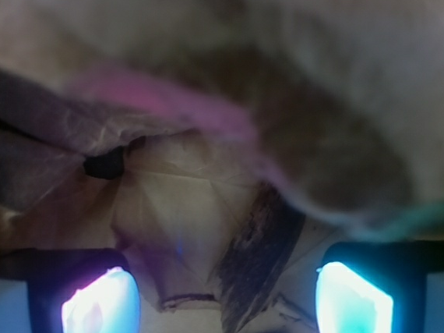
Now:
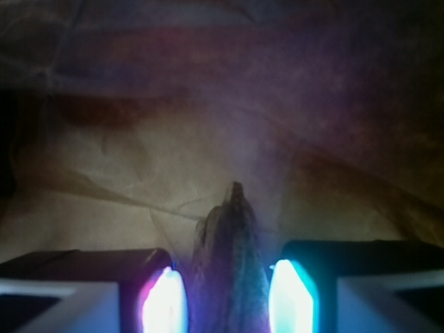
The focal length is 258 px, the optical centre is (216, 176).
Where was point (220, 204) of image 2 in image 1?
[254, 177]
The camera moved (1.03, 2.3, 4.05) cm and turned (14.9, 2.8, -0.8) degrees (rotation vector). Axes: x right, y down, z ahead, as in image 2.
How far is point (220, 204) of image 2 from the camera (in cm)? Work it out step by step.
In image 1: (254, 177)
Lens distortion: small
With the camera's turn undone = (254, 177) rotated by (-14.9, -2.8, 0.8) degrees = (242, 246)
Shift in y = 246 - 204 = 42 px
Pixels from centre = 246 - 176 = 70 px
Depth = (focal length × move down - pixels from centre × move ahead) / shift = (258 × 2.3 - 70 × 4.05) / 42 = (593.4 - 283.5) / 42 = 309.9 / 42 = 7.4 cm
